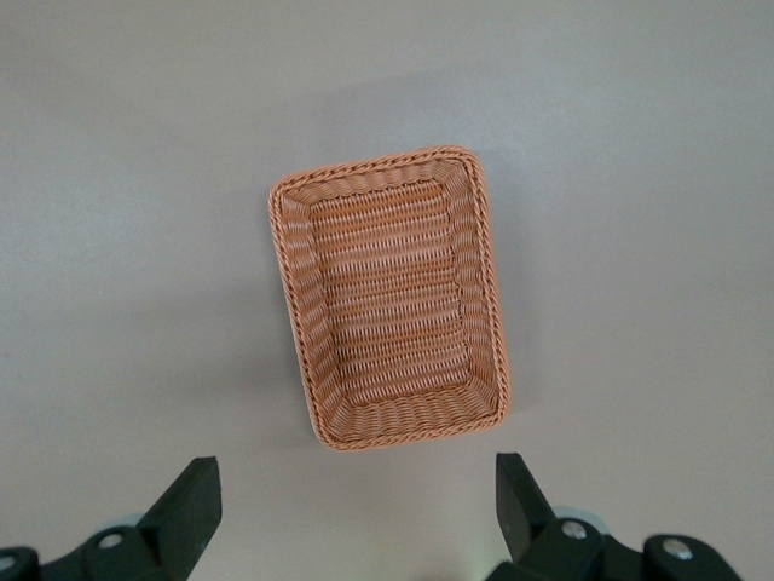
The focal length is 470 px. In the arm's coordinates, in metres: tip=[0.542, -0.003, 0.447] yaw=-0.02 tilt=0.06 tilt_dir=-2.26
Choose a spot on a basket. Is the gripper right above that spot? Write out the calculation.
Basket: at (387, 297)
Spot straight below the gripper: (391, 281)
Error right in the picture ~ -0.006 m
Error up in the picture ~ -0.020 m
Picture right, in the arm's axes = (cos(yaw), sin(yaw)) = (cos(-0.02), sin(-0.02)) = (1.000, -0.020)
Picture up, in the arm's axes = (-sin(yaw), cos(yaw)) = (0.020, 1.000)
Move = error right * picture right + error up * picture up = -0.006 * (1.000, -0.020) + (-0.020) * (0.020, 1.000) = (-0.006, -0.020) m
Goal = tip + move = (0.542, -0.003) + (-0.006, -0.020) = (0.536, -0.023) m
Length of the move = sqrt((-0.006)**2 + (-0.020)**2) = 0.021 m
Lined up (within 0.02 m)? 0.021 >= 0.02, so no
